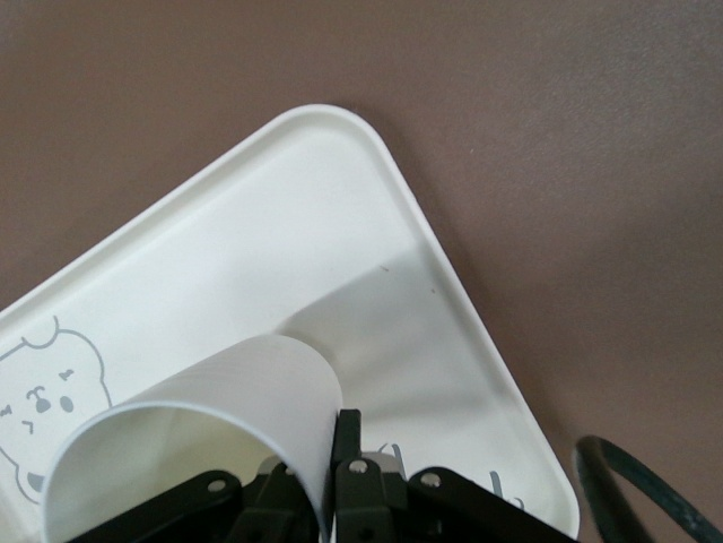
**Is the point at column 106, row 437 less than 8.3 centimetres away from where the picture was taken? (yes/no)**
no

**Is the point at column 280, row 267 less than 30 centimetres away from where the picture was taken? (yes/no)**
yes

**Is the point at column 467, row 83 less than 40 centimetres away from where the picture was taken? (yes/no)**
yes

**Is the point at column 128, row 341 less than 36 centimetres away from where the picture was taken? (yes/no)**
yes

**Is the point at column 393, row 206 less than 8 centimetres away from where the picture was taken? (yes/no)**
no

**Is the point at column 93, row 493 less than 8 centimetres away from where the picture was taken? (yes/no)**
no

